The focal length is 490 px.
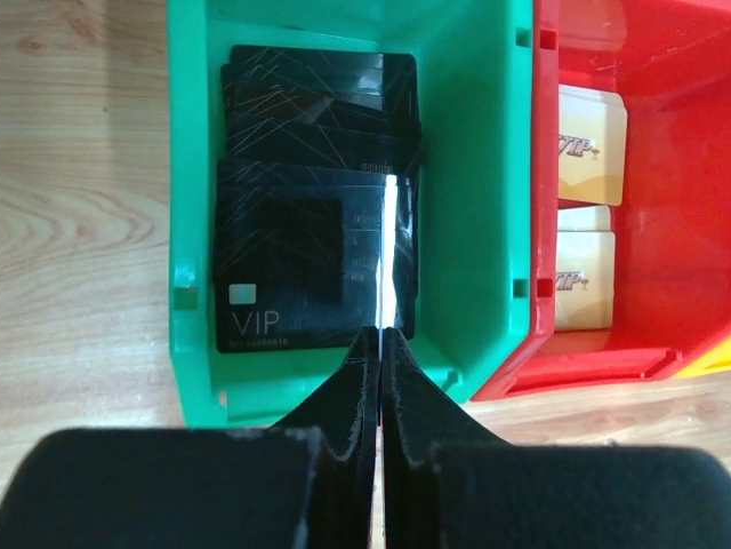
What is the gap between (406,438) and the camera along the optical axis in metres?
0.071

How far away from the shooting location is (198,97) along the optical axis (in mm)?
143

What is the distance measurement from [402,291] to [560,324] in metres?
0.097

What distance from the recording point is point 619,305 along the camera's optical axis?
0.898 ft

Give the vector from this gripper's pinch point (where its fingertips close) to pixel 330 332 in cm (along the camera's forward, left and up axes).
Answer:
(7.2, 2.0, -0.7)

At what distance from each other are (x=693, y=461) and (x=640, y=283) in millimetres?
264

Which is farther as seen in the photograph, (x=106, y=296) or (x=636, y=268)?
(x=636, y=268)

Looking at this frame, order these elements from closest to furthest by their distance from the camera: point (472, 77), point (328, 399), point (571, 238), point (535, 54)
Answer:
point (328, 399)
point (535, 54)
point (472, 77)
point (571, 238)

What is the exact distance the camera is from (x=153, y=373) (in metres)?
0.215

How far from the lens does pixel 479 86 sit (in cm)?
18.7

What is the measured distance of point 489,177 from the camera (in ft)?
0.600

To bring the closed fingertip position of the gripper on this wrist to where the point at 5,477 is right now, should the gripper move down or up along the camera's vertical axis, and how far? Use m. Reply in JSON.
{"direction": "down", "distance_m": 0.062}

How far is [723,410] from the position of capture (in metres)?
0.314

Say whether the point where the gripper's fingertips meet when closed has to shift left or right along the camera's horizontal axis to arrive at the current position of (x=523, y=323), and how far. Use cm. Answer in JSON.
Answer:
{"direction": "right", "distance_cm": 5.2}

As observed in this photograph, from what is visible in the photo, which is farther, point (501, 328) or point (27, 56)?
point (27, 56)

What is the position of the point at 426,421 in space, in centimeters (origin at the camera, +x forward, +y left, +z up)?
(8.0, -1.0, -2.4)

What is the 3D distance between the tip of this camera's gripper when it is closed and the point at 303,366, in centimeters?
6.1

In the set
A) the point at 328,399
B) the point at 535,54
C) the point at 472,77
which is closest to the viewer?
the point at 328,399

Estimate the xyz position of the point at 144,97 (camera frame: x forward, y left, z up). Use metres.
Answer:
(0.210, 0.092, 0.074)

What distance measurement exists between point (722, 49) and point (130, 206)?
0.269 meters

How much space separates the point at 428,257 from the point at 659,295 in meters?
0.127

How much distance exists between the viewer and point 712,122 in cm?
22.3

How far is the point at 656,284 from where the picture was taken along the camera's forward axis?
0.829 ft

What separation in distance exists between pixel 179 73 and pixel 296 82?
82mm

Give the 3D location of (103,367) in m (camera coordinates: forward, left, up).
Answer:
(0.209, 0.109, -0.039)

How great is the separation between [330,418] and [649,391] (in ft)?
0.931

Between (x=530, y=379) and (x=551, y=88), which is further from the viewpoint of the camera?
(x=530, y=379)
